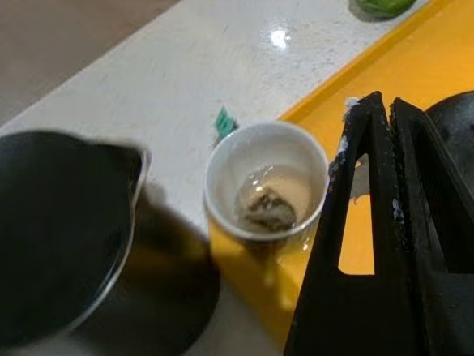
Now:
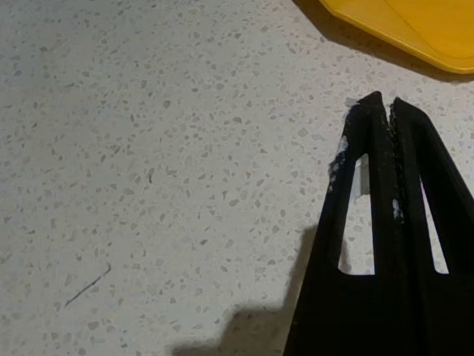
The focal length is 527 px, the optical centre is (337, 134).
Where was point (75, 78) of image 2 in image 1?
out of view
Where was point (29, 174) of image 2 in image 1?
out of view
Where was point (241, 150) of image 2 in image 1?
out of view
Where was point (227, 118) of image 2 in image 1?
out of view
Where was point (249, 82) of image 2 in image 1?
out of view
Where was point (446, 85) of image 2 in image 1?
out of view
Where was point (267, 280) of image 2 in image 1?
out of view
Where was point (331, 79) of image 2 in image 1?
out of view
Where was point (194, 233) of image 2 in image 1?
out of view
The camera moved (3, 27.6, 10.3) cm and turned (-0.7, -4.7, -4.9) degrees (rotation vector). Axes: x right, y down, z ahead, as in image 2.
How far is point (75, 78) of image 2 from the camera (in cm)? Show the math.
In image 1: out of view, so can't triangulate
Depth ≈ 30.0 cm
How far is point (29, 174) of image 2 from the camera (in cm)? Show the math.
In image 1: out of view, so can't triangulate
Depth ≈ 27.6 cm
